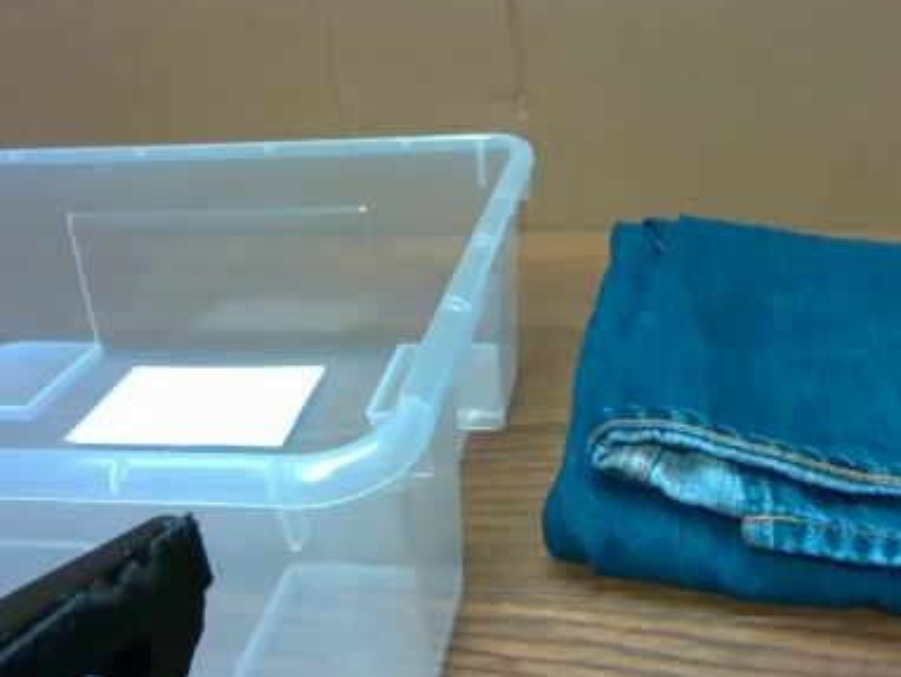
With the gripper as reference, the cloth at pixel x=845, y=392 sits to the right.
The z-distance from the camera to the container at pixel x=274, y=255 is 46.1 cm.
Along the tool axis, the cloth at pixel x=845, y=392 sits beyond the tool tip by 21.9 cm.
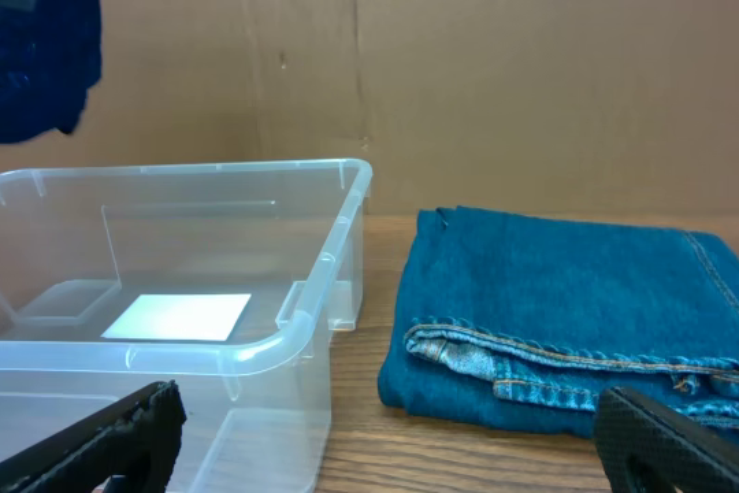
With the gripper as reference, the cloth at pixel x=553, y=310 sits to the right.
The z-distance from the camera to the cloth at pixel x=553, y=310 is 33.9 cm.
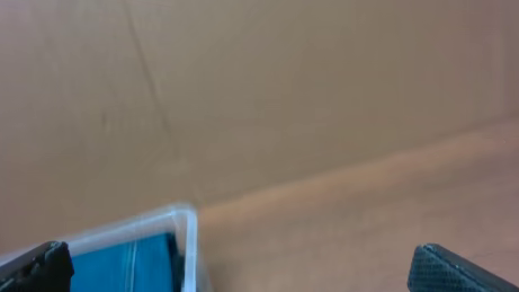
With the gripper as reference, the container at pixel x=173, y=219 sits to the left.
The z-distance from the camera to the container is 48.2 cm.
